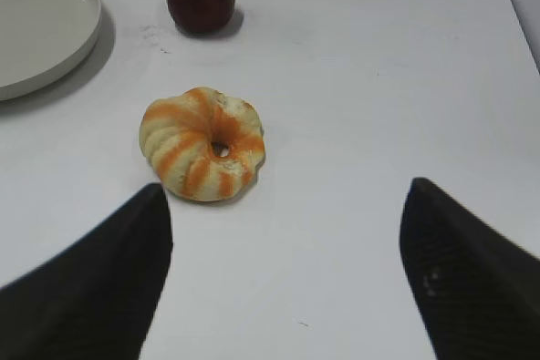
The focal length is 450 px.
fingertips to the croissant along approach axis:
207 millimeters.
